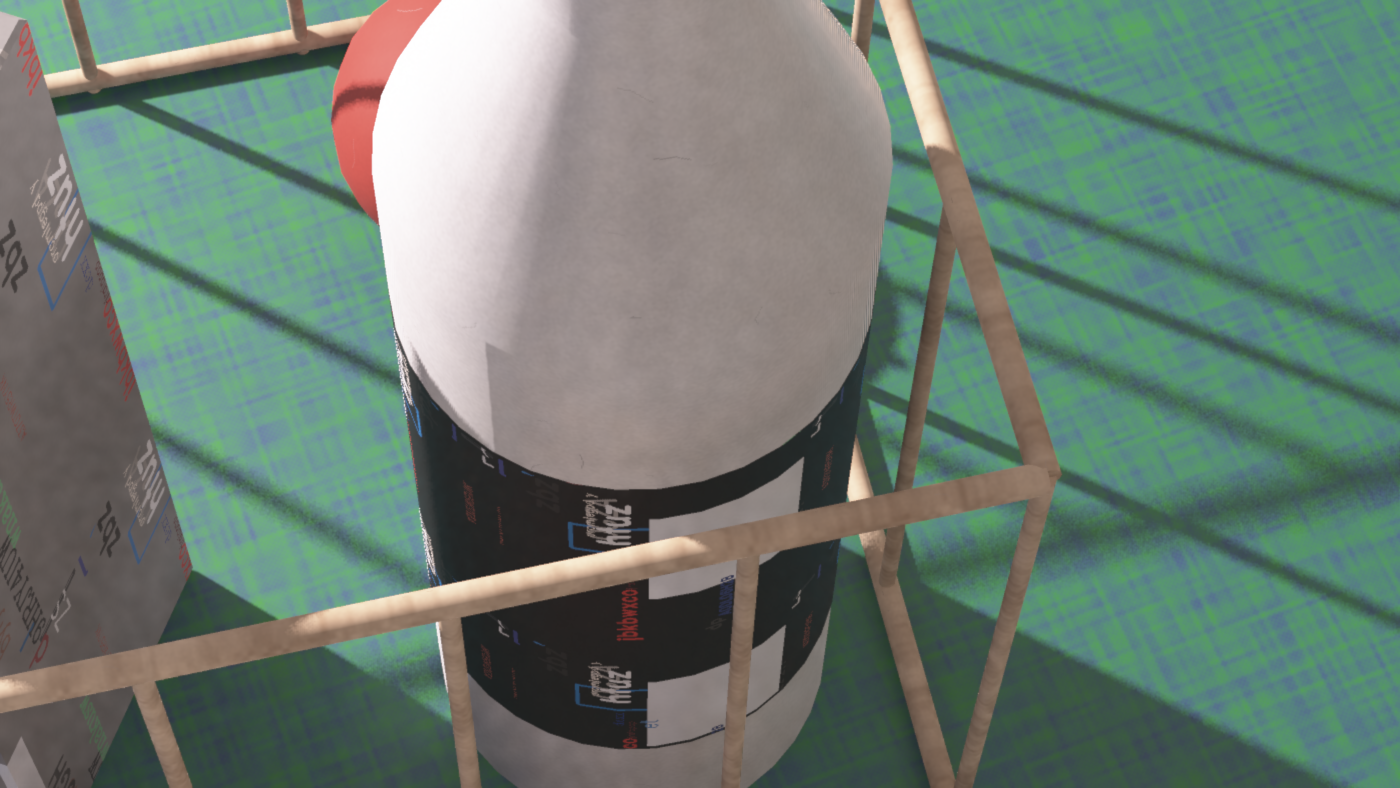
When you look at this photo, can you tell me which of the two, pixel (1219, 640) or pixel (702, 466), is positioned farther away from the camera that took it? Answer in a sentence.
Answer: It would be pixel (1219, 640).
Would you say pixel (407, 378) lies more than 20 cm from where the camera is? Write 1 for yes and 0 for no.
Answer: 1
Give the depth of pixel (861, 651) relative to the camera. A rough figure will do. Tell me briefly.
Answer: Somewhere near 63 cm.
